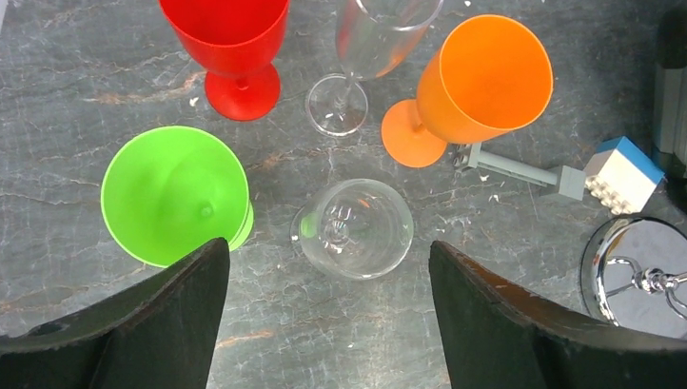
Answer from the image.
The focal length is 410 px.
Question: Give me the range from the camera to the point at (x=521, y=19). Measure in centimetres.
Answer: 48.5

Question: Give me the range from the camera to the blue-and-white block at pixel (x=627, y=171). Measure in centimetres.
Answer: 44.9

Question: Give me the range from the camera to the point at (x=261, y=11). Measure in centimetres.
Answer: 31.5

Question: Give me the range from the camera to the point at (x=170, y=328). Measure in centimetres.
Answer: 9.3

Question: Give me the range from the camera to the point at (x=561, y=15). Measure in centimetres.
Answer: 49.6

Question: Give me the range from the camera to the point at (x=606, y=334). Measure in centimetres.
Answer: 7.0

